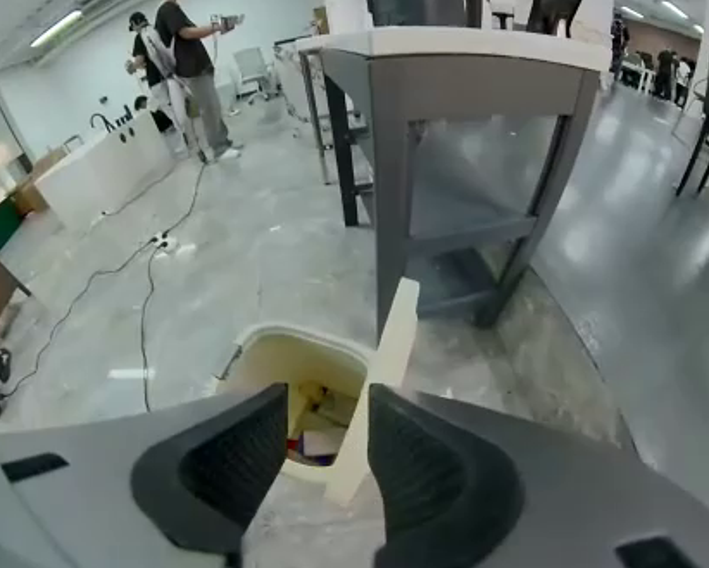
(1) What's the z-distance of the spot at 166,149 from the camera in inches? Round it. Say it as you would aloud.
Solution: Ninety-seven inches
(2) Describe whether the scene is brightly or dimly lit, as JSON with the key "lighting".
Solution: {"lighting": "bright"}
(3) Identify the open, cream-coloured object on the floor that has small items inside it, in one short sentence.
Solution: It is an open bin or tub.
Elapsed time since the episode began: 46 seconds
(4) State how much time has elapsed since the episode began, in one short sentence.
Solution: 46 seconds have elapsed since the episode began.
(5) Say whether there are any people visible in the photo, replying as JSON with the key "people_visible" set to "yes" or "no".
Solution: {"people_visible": "yes"}
